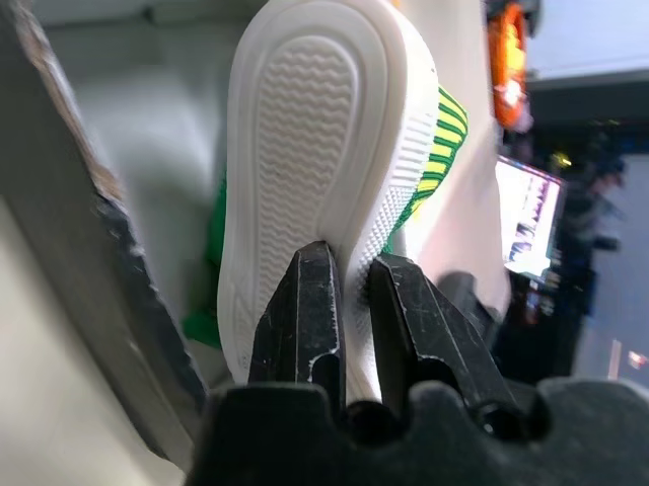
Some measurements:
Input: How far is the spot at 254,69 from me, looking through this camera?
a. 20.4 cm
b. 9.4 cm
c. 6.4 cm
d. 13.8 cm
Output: b.
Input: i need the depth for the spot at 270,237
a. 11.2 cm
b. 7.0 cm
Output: a.
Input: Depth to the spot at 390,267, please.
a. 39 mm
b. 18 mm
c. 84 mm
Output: c.
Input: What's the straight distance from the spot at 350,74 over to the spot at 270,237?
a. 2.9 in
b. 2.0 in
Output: b.
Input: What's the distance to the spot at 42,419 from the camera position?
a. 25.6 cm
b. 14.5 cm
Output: b.
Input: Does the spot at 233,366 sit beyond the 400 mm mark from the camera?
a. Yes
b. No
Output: b.
